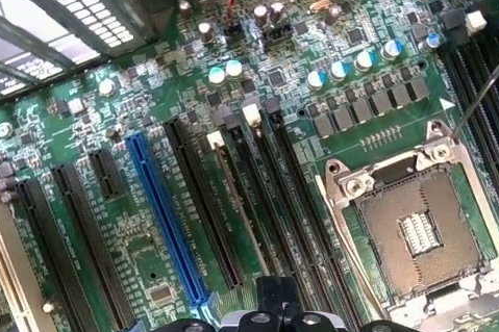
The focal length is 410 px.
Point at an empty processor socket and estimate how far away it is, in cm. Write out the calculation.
Position in the image: (418, 230)
Endpoints: (399, 180), (440, 287)
Size in pixels = √((440 − 399)² + (287 − 180)²) = 115 px
Real size ≈ 5.8 cm
Depth = focal length × real size ÷ size in pixels = 410 × 5.8 ÷ 115 = 20.7 cm
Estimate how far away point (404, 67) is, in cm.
20.7
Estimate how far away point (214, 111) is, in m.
0.210
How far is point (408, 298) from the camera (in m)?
0.204
